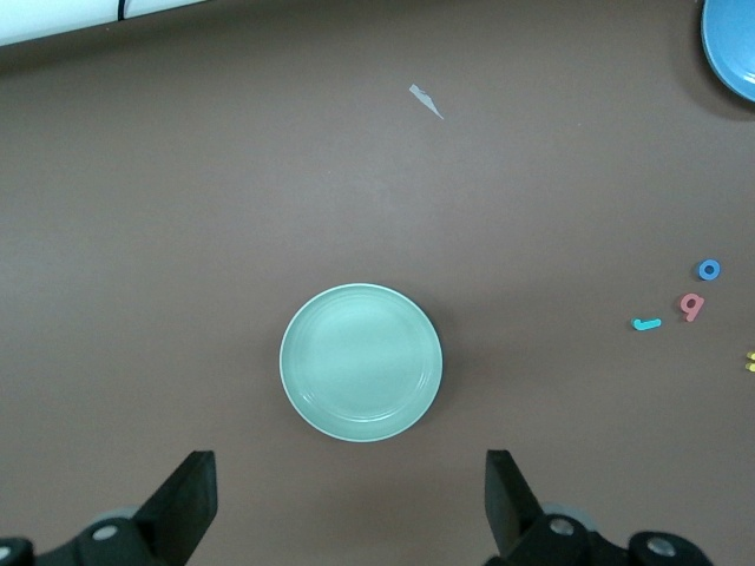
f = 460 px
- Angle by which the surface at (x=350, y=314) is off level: 2 degrees
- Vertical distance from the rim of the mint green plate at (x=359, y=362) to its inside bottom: 1.9 cm
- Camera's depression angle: 84 degrees
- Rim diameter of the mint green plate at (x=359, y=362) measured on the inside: 18.6 cm
